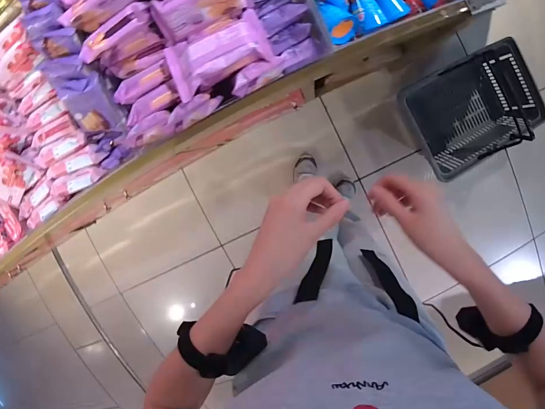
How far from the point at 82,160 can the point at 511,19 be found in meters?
1.645

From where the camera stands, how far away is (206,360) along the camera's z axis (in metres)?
0.348

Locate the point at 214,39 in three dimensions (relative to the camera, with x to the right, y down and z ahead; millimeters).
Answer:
(-79, -197, 397)

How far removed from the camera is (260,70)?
41.6 centimetres

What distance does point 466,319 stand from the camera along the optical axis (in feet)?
1.189

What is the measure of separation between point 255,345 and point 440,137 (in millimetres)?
1207

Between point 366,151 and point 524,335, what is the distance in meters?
1.064

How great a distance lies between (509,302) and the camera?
289 mm

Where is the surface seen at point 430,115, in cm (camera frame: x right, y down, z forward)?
(61.6, -35.3, 126.5)

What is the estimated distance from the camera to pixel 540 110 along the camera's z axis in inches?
38.29

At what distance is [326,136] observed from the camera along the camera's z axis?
1.301 metres

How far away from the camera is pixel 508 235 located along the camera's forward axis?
1.341 metres

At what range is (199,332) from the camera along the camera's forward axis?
0.334 metres

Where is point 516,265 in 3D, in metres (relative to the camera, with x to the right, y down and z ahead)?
(1.131, 0.320, 1.369)

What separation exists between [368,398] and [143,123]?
1.356 ft

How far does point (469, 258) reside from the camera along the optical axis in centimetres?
30.5
